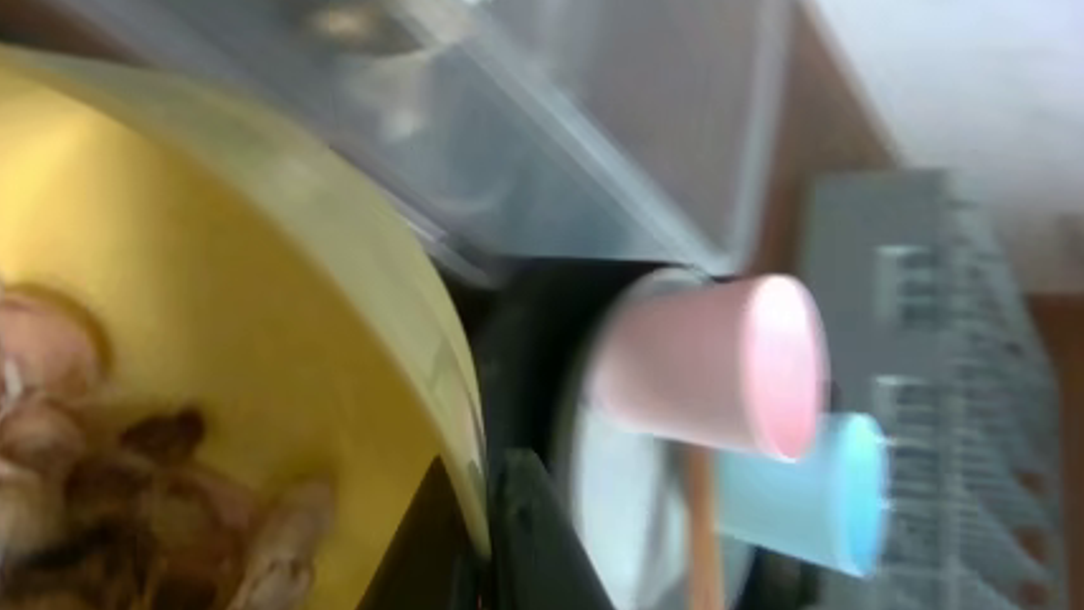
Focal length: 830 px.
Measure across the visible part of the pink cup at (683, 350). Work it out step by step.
Real size: about 10.3 cm
Endpoints: (601, 336), (825, 375)
Apparent size = sqrt((825 - 601)^2 + (375 - 336)^2) = 227 px
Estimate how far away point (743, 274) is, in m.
0.536
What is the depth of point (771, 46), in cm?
32.3
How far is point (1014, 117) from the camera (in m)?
0.773
